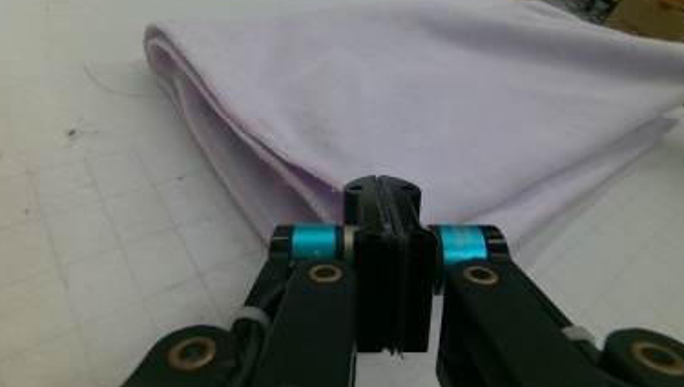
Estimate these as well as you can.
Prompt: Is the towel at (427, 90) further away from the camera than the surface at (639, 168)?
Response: no

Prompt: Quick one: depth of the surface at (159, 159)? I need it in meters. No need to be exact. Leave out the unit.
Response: 0.17

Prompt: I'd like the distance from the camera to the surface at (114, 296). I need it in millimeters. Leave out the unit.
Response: 128

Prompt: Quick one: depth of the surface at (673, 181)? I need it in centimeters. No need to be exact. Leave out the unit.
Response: 29

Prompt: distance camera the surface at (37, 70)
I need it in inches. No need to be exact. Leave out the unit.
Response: 7

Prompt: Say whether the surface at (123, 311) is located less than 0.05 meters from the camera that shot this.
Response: no

